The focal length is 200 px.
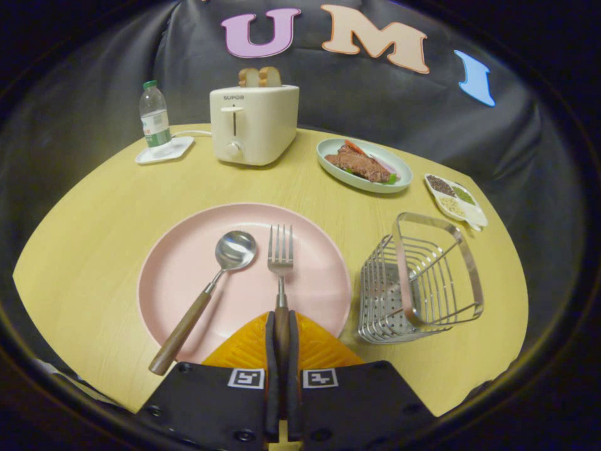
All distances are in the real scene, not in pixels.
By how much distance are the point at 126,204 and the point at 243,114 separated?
0.262 metres

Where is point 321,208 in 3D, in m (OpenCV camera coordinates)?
(0.031, -0.029, 0.295)

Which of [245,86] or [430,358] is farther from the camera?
[245,86]

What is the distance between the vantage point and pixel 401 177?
1.251 feet

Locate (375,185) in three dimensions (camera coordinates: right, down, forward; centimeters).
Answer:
(12.0, -7.3, 30.5)

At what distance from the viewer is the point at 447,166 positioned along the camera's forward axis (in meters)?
0.591

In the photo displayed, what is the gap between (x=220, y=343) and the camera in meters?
0.144

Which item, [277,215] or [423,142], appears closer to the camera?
[277,215]

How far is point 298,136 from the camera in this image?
0.486 meters

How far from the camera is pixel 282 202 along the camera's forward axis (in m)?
0.294

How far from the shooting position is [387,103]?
50.1 cm

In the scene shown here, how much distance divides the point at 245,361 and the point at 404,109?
765 millimetres

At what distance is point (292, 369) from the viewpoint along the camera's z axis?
6.9 cm

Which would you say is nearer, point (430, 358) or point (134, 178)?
point (430, 358)

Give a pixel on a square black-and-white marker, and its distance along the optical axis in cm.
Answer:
[246, 378], 5.5 cm

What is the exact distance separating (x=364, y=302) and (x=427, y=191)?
0.346 metres

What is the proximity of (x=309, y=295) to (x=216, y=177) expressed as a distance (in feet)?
0.882

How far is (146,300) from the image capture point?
13.8 cm
